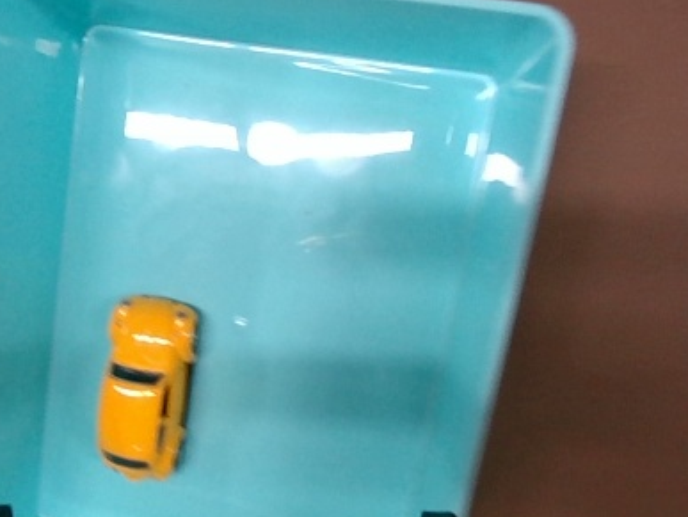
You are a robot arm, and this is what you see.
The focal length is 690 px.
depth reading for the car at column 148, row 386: 0.351 meters
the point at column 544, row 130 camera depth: 0.264 meters
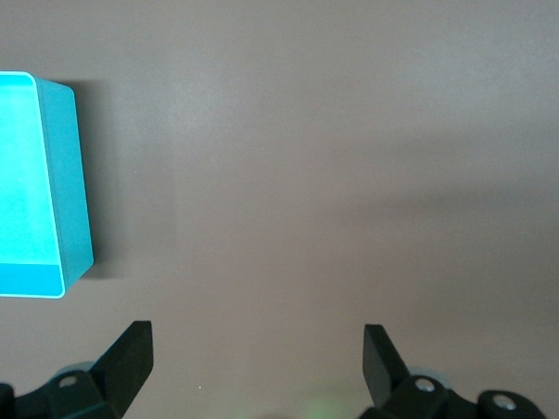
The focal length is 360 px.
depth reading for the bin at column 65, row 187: 0.544 meters
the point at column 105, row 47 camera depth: 0.545 meters
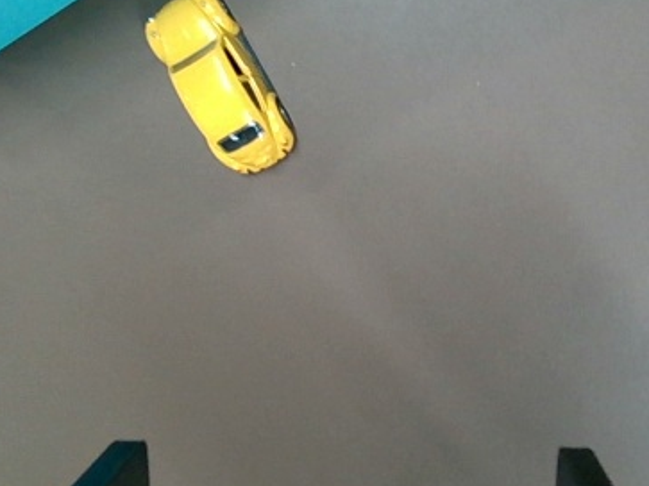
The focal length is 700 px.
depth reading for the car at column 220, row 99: 0.379 meters
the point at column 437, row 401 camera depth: 0.433 meters
